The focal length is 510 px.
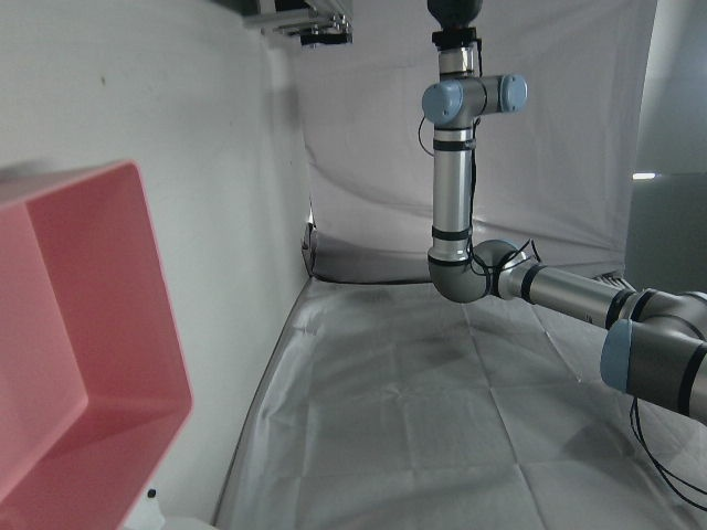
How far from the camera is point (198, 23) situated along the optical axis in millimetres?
730

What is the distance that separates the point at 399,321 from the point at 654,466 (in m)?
0.589

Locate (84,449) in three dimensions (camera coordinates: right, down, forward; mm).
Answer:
(-223, 153, 418)

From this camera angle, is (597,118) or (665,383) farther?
(597,118)

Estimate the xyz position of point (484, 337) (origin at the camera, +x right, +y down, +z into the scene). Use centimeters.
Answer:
(28.4, 16.0, 112.1)

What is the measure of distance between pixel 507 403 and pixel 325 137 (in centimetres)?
90.4

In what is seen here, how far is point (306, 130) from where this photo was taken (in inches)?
57.87

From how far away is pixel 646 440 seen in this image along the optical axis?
818 millimetres

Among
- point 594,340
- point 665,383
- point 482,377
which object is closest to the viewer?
point 665,383

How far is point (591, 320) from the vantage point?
0.944 meters

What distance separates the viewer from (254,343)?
0.987 meters

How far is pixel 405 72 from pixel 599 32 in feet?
1.653

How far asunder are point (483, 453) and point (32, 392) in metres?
0.639

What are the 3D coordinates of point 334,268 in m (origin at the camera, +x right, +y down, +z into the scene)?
(-0.065, 0.013, 1.576)

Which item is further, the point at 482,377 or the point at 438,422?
the point at 482,377

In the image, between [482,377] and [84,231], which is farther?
[482,377]

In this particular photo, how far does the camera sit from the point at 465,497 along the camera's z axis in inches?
28.55

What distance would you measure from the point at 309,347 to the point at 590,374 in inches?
22.60

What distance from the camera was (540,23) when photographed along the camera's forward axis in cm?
132.3

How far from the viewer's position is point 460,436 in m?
0.840

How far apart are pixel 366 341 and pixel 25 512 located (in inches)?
32.26

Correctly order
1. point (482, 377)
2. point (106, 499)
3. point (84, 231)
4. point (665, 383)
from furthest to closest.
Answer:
1. point (482, 377)
2. point (665, 383)
3. point (84, 231)
4. point (106, 499)

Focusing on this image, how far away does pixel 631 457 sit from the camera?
2.577 ft
